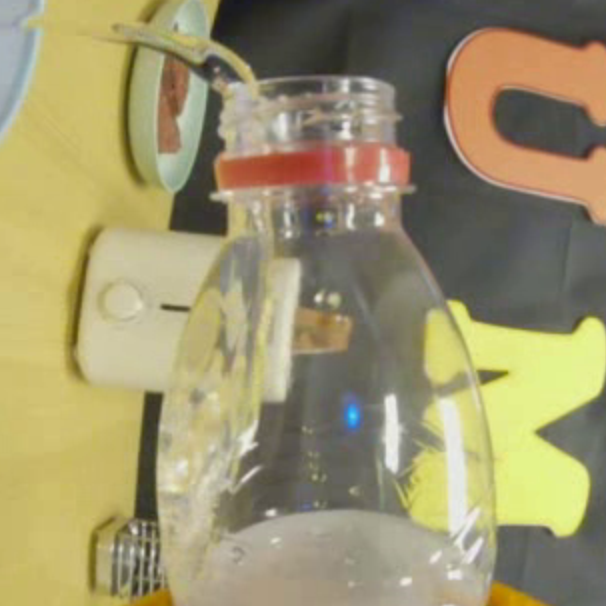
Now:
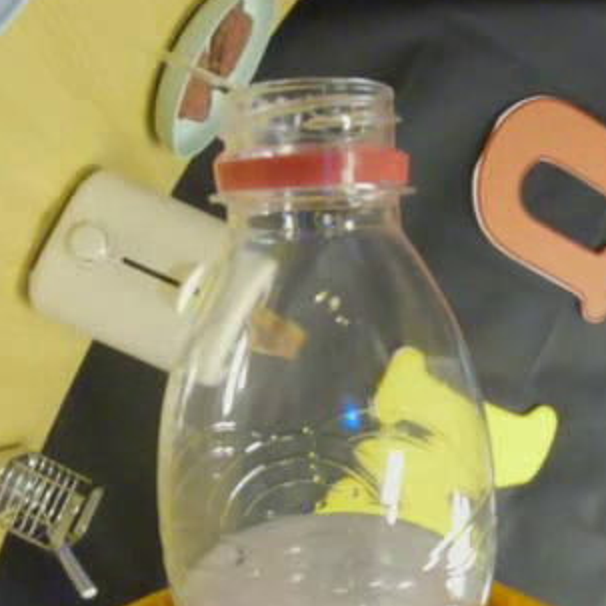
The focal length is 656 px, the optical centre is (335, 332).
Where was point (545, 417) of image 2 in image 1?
[592, 328]
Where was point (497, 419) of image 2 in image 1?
[557, 346]
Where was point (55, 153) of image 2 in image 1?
[59, 223]
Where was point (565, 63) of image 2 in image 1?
out of view
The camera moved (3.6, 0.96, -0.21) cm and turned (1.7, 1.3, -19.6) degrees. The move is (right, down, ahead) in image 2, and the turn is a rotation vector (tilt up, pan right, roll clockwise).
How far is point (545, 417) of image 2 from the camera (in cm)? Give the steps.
Same point in image 1: (592, 328)
Lens distortion: too large to triangulate
Estimated depth ≈ 92.7 cm
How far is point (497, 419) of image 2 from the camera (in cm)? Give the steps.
Same point in image 1: (557, 346)
Lens distortion: too large to triangulate
Estimated depth ≈ 91.0 cm
